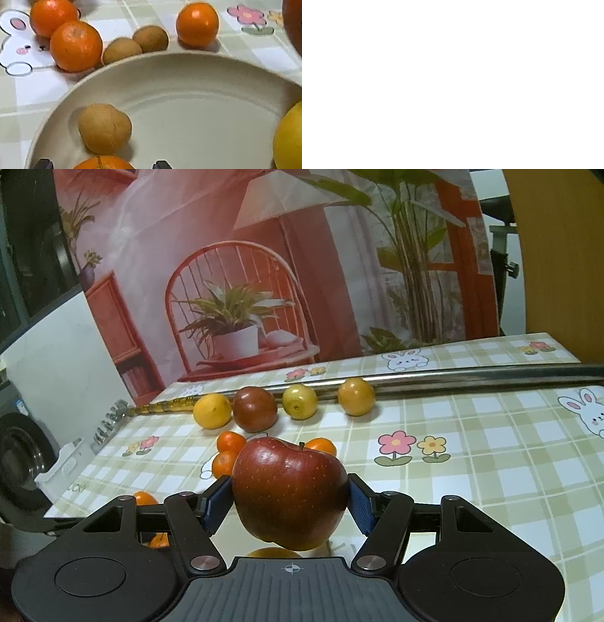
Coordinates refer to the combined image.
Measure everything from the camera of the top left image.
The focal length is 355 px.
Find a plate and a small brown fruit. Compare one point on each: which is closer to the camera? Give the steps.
Plate: pixel (202, 90), depth ≈ 23.1 cm
Small brown fruit: pixel (105, 128), depth ≈ 17.7 cm
Comparison: 17.7 < 23.1
Closer to the camera: small brown fruit
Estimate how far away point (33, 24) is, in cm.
26.6
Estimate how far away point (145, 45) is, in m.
0.258
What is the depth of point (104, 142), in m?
0.178
